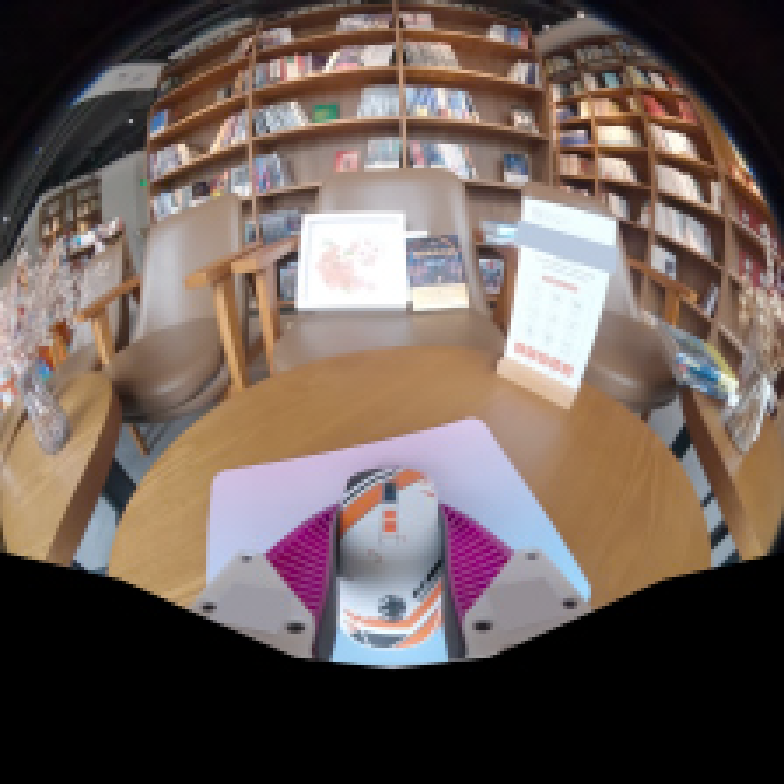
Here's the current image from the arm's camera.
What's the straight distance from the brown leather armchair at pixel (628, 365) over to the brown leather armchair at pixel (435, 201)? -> Approximately 67.9 cm.
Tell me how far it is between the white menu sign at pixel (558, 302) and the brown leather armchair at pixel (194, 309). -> Roughly 100.1 cm.
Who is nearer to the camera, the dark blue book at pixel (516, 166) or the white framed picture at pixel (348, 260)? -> the white framed picture
